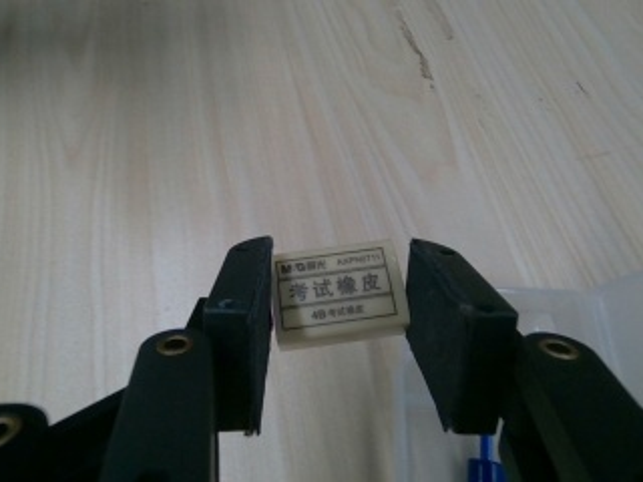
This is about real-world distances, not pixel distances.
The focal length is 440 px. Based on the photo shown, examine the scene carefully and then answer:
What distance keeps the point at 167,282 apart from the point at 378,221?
0.099 metres

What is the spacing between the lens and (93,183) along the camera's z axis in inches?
8.17

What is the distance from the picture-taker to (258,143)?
0.223m

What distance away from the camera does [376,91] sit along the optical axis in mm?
244

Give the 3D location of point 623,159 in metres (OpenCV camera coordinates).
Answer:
(0.153, -0.041, 0.229)

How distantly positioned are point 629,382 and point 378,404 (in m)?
0.086

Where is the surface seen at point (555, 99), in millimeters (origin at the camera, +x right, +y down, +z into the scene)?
(129, -78, 247)

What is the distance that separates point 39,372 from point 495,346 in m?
0.174

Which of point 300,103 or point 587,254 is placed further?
point 300,103

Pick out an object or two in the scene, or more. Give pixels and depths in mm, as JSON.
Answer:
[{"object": "cream rectangular eraser", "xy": [338, 292], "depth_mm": 89}]

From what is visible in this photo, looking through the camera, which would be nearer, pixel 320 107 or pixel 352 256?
pixel 352 256

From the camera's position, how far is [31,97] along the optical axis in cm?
23.1

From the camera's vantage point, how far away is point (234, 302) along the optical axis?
0.071m

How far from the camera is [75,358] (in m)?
0.170

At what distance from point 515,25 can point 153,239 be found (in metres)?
0.251

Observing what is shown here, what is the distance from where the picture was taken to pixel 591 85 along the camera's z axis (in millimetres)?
253

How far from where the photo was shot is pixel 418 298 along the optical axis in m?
0.087

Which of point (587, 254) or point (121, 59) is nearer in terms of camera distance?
point (587, 254)
